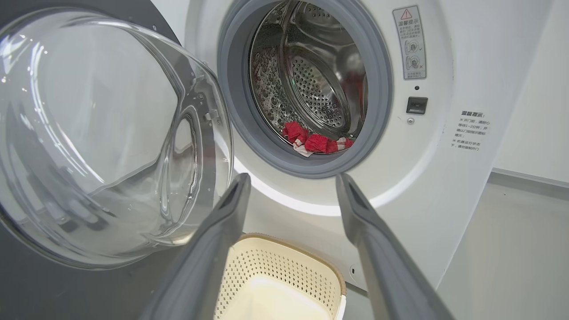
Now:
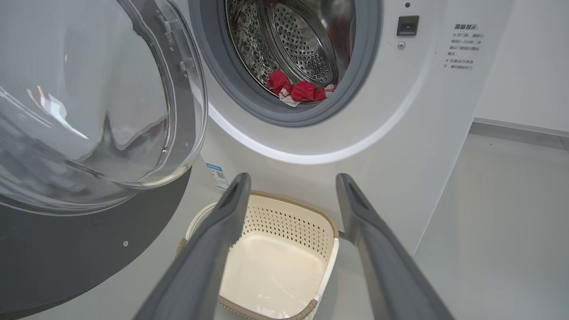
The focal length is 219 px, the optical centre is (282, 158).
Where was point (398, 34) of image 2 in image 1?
[408, 111]
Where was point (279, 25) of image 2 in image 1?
[296, 74]
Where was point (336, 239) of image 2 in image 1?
[343, 296]
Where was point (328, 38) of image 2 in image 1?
[342, 88]
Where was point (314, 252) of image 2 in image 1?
[319, 303]
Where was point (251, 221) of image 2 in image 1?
[258, 264]
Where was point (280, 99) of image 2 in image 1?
[293, 148]
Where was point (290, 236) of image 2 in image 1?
[296, 283]
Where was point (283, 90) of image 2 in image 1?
[297, 140]
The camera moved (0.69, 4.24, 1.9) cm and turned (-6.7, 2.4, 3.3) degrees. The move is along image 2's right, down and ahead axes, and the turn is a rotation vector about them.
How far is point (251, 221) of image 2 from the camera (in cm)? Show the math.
Match in image 1: (258, 264)
Lens distortion: small
Without the rotation = (258, 264) rotated by (6.7, -2.4, -3.3) degrees = (255, 236)
Shift in y = 236 - 221 = 15 px
Pixels from centre = 236 - 158 = 78 px
Depth = (focal length * move down - pixels from centre * move ahead) / shift = (219 * 4.24 - 78 * 1.9) / 15 = (928.56 - 148.2) / 15 = 780.36 / 15 = 52.0 cm
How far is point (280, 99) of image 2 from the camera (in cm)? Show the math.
Match in image 1: (293, 148)
Lens distortion: small
Without the rotation = (293, 148) rotated by (6.7, -2.4, -3.3) degrees = (283, 122)
Shift in y = 122 - 99 = 23 px
Pixels from centre = 122 - 158 = -36 px
Depth = (focal length * move down - pixels from centre * move ahead) / shift = (219 * 4.24 - (-36) * 1.9) / 23 = (928.56 - (-68.4)) / 23 = 996.96 / 23 = 43.3 cm
